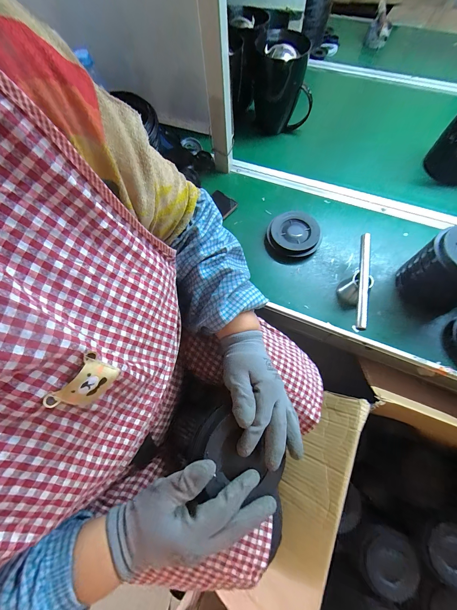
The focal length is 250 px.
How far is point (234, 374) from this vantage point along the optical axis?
0.973 feet

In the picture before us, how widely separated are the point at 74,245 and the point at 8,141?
6.9cm

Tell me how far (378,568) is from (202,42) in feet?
3.556

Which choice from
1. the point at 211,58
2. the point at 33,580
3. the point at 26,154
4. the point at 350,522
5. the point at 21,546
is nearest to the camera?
the point at 26,154

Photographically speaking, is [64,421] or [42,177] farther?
[64,421]

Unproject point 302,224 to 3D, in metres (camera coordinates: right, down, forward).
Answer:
(0.169, -0.182, 0.571)

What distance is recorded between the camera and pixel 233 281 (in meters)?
0.335

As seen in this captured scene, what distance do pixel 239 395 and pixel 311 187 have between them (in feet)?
1.855

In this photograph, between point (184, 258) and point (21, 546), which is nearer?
point (21, 546)

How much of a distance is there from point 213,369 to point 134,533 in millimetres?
195

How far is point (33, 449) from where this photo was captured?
0.584 feet

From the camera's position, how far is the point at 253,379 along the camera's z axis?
0.295 metres

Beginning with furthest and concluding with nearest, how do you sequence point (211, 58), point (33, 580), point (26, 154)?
point (211, 58)
point (33, 580)
point (26, 154)

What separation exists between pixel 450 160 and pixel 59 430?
38.43 inches

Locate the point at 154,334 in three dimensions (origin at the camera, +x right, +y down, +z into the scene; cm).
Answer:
(-7.8, 3.1, 26.5)

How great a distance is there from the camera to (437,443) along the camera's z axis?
0.570 metres

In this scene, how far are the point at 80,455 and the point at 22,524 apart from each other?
0.162 ft

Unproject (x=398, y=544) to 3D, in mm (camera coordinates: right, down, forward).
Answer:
(361, 507, 531)

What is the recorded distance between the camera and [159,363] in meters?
0.268

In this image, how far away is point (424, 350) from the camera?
48.1 centimetres

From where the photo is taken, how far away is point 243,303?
1.050 feet

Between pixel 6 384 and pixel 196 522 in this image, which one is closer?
pixel 6 384

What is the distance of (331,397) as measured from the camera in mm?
530
